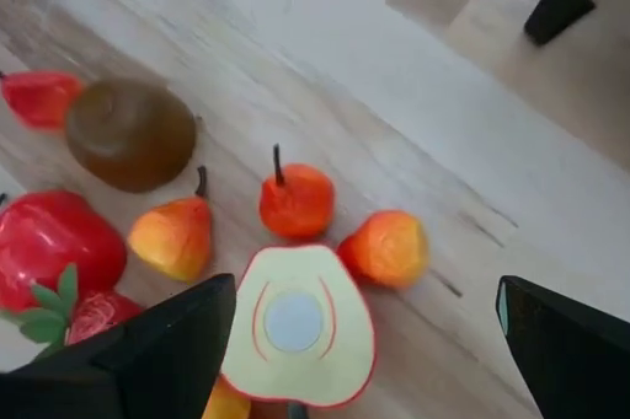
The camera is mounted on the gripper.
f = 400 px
How much reach is still needed along the approach axis to get level with the halved apple at (295,325)?
22 millimetres

Which one's closer to the fingers, the red apple at (44,240) or the orange-yellow pear?
The orange-yellow pear

From the tips of the fingers, how far forward along the approach axis is the peach-coloured fruit?
31 millimetres

The brown kiwi: still ahead of the fingertips after they advance 29 millimetres in the direction they face? Reply YES or NO.
YES

